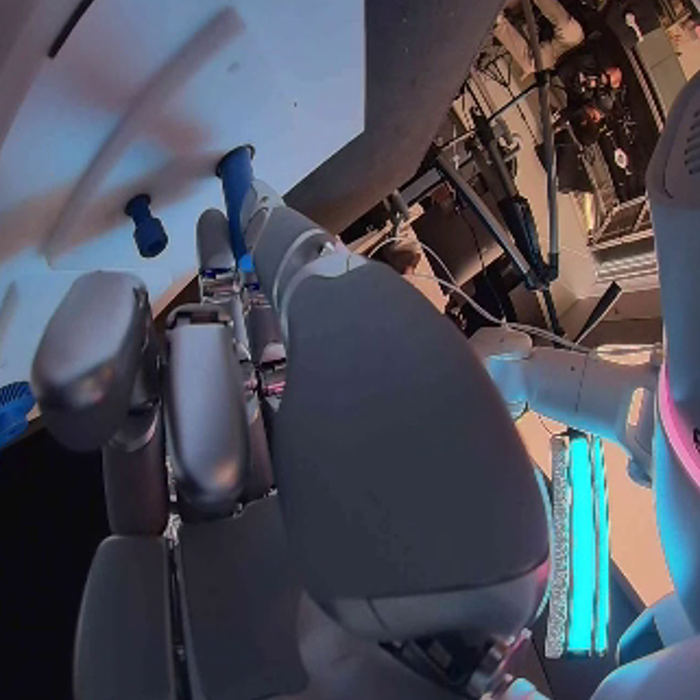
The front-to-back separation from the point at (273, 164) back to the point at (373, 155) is 135 mm.
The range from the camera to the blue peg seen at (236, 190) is 116 mm.
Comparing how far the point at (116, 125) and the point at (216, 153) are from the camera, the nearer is the point at (116, 125).
